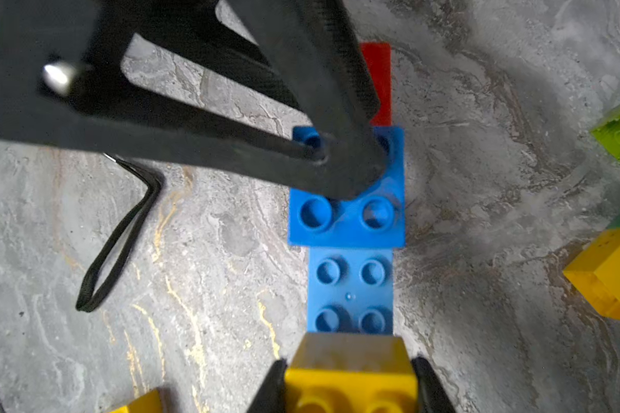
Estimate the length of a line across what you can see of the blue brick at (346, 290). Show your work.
Physical size ≈ 2.7 cm
Endpoints: (308, 290), (393, 291)
Size in pixels = √((393 - 308)² + (291 - 290)²) = 85 px
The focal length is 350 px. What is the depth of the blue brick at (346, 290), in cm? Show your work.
Distance = focal length × physical size / size in pixels = 350 × 2.7 / 85 = 11.1 cm
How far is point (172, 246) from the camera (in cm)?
23.0
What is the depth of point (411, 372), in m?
0.08
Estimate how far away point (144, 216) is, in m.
0.23
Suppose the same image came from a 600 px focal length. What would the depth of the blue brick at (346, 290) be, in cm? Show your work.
Distance = focal length × physical size / size in pixels = 600 × 2.7 / 85 = 19.1 cm
